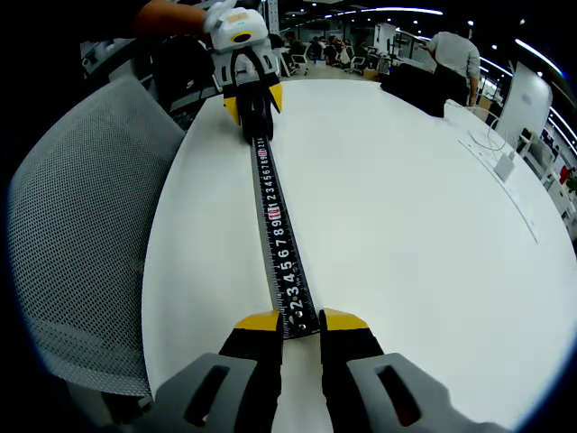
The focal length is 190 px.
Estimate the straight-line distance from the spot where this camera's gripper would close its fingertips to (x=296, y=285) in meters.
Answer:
0.018

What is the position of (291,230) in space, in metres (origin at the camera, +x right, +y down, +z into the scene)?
(-0.003, 0.007, 0.160)

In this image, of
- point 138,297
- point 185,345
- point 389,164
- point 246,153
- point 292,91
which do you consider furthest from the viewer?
point 292,91

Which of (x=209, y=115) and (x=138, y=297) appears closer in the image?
(x=138, y=297)

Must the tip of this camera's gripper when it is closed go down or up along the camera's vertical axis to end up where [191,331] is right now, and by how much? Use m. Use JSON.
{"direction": "down", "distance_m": 0.026}

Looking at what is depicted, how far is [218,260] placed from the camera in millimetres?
156

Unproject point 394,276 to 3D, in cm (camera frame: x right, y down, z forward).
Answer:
(8.3, 4.6, 14.1)

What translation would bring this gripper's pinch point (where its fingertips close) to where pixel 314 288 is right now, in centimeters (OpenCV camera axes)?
(1.0, -1.1, 1.5)

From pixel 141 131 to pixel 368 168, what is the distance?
0.361 meters

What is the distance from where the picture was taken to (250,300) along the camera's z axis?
135 millimetres

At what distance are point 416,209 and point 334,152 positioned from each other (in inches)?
5.07

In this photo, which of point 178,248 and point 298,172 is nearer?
point 178,248

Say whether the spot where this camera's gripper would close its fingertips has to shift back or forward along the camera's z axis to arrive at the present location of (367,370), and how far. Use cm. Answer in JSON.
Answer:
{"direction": "back", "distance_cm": 7.5}

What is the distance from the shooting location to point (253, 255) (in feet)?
0.519

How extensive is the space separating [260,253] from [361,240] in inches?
3.53

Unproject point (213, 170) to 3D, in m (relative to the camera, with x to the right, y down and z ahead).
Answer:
(-0.109, -0.069, 0.232)

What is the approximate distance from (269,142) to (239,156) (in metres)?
0.045

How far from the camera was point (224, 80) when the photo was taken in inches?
8.35

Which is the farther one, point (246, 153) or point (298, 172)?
point (246, 153)

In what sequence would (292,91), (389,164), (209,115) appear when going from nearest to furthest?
(389,164), (209,115), (292,91)

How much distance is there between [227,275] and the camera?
0.484ft

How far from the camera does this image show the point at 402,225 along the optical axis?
0.556ft

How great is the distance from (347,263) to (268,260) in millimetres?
64

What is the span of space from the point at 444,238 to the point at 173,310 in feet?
0.890

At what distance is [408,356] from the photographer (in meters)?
0.099

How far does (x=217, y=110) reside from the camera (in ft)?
1.250

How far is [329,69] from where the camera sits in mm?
3561
